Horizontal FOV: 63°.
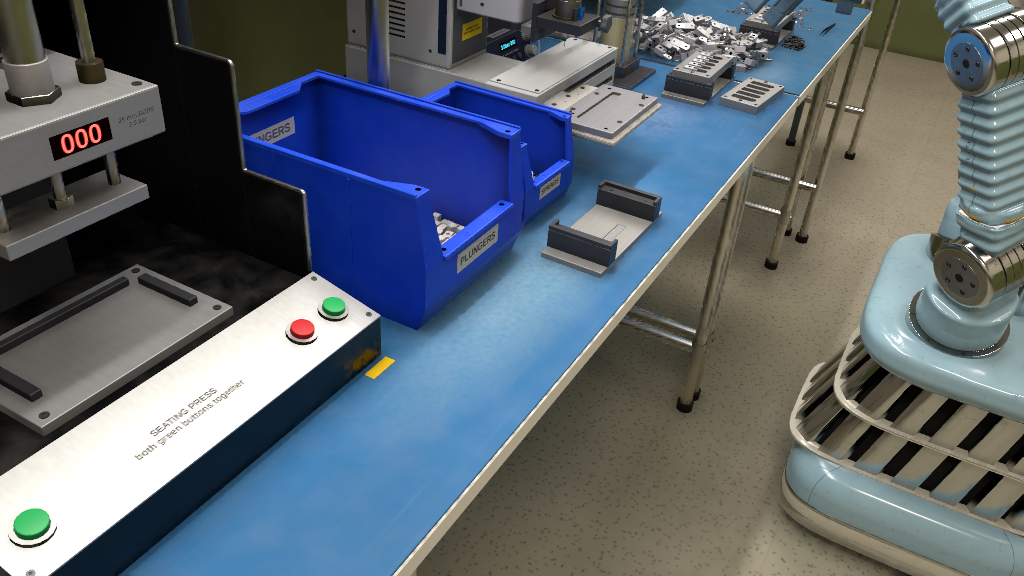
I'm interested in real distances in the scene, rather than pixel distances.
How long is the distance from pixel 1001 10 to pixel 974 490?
90.0 cm

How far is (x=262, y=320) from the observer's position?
0.789 metres

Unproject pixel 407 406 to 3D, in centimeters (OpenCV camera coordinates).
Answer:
(-9.9, 11.3, 80.2)

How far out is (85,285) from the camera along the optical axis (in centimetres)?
82.8

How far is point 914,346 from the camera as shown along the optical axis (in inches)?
56.29

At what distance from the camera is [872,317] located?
1.508 m

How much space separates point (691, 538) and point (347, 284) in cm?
108.8

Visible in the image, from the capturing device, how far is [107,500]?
616 mm

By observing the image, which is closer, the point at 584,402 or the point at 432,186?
the point at 432,186

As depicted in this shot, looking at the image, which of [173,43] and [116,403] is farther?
[173,43]

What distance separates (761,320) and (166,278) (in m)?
1.875

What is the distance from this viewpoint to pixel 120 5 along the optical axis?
2.669 ft

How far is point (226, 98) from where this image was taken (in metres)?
0.799

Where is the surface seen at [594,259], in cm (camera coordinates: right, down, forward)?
(10.0, -3.5, 102.5)

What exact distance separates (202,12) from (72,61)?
975 millimetres

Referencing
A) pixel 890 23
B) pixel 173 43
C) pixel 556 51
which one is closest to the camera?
pixel 173 43

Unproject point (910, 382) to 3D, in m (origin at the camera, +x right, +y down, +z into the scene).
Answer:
(0.687, 0.163, 1.456)

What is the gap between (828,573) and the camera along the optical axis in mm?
1663

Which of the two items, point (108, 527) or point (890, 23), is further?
point (890, 23)

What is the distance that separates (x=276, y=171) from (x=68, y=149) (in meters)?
0.291

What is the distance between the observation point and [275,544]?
2.163ft

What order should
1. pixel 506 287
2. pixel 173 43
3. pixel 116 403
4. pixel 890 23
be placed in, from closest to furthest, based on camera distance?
pixel 116 403, pixel 173 43, pixel 506 287, pixel 890 23

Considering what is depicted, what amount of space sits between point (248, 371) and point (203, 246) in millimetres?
224
